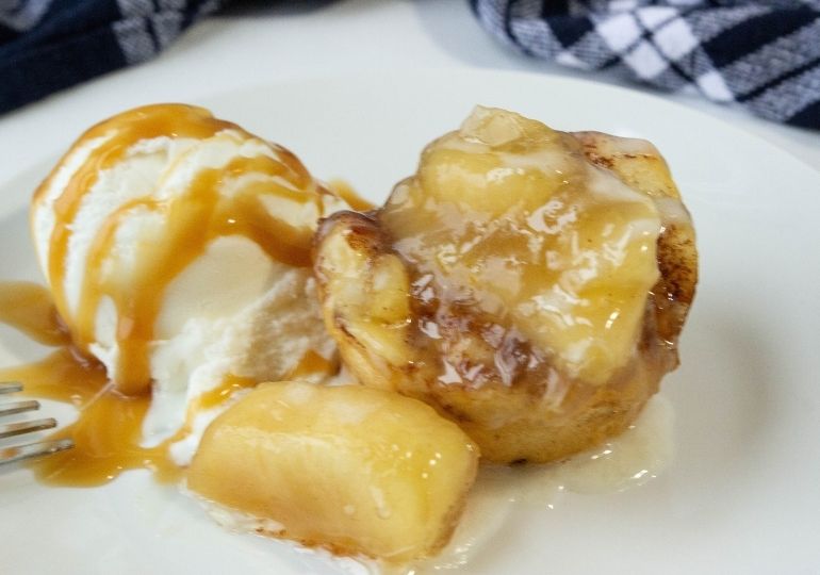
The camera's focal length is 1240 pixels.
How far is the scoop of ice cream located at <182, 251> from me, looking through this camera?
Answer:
247mm
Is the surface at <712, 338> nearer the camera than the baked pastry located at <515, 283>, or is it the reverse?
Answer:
the baked pastry located at <515, 283>
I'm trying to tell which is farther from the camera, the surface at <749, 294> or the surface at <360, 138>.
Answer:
the surface at <360, 138>
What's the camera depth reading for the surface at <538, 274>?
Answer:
216mm
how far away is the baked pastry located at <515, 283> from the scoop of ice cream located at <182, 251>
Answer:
71mm
